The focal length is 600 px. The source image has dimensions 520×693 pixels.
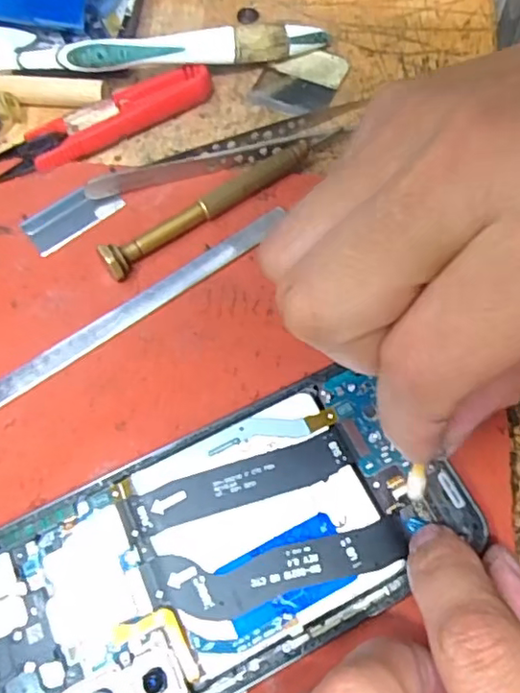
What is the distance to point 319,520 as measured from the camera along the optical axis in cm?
17.8

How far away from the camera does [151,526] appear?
18.0 cm

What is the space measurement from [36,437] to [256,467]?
0.074 meters

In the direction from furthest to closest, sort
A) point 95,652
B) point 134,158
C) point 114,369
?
point 134,158 → point 114,369 → point 95,652

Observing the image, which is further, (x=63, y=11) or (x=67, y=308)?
(x=63, y=11)

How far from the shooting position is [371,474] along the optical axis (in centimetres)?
18.4

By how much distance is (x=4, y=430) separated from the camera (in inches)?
7.91

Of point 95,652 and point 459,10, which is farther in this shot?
point 459,10

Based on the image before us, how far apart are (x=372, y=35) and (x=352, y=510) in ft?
0.716

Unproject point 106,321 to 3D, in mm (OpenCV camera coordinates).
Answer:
(-55, -9, 214)

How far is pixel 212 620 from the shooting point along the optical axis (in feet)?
0.555

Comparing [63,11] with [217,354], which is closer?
[217,354]

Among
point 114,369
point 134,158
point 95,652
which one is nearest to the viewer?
point 95,652

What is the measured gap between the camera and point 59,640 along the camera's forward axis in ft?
0.556

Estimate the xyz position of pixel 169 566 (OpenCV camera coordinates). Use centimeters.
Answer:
(-2.6, 6.3, 17.6)

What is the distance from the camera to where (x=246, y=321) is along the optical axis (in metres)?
0.213

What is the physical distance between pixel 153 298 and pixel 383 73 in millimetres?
149

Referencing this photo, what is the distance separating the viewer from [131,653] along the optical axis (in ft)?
0.551

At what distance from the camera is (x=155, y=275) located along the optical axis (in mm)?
223

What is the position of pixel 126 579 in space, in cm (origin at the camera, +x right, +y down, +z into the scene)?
(-3.8, 6.7, 17.5)

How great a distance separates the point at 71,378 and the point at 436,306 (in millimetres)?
133

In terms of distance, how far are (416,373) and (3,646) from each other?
0.447ft

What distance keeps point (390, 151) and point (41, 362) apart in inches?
5.43
